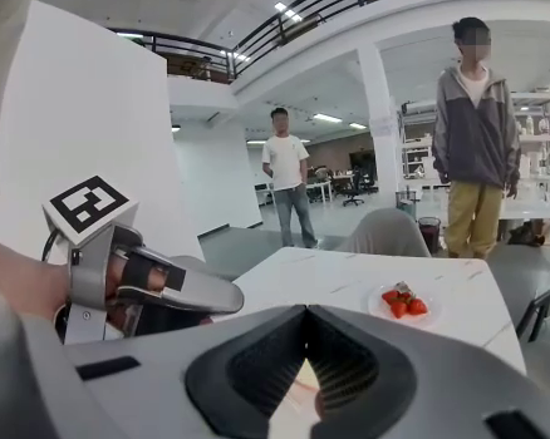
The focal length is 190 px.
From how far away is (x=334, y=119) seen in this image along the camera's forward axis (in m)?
4.183

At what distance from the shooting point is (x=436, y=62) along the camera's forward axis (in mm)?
1682

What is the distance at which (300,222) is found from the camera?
2.239 metres

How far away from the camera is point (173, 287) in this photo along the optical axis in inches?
5.57

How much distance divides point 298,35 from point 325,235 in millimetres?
3166

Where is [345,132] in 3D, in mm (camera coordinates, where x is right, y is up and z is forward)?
(2103, 2660, 5133)

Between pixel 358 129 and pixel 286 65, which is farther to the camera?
pixel 358 129

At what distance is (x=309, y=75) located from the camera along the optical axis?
2191mm

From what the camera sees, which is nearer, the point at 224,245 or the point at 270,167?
the point at 270,167

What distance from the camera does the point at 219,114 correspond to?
3.736 m

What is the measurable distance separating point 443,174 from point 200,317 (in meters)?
1.352

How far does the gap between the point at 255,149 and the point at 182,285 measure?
624.1cm

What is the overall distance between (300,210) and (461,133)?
1.674m

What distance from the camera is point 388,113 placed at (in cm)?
156.3

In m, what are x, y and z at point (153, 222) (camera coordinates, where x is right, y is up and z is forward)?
(-0.730, -0.023, 1.066)

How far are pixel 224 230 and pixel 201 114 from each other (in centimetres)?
267.5

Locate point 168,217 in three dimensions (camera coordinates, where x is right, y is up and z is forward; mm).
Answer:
(-673, 8, 1145)

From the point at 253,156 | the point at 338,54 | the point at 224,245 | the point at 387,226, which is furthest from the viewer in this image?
the point at 253,156

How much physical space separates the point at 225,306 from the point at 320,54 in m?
2.744

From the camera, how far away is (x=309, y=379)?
0.803 ft

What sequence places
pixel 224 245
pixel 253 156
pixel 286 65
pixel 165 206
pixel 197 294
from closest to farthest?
pixel 197 294 < pixel 165 206 < pixel 286 65 < pixel 224 245 < pixel 253 156

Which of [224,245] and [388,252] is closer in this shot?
[388,252]

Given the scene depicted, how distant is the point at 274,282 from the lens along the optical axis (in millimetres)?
537
